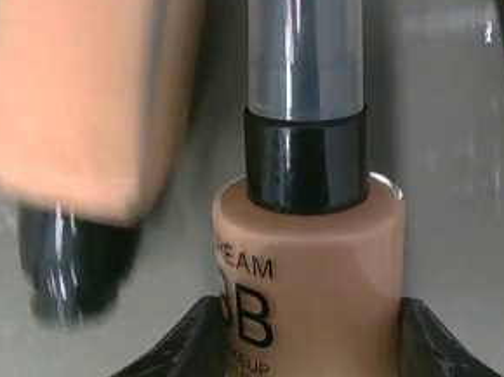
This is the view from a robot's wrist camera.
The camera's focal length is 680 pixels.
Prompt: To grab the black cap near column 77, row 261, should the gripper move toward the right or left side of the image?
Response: Left.

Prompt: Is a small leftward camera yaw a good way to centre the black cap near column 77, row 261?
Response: Yes.

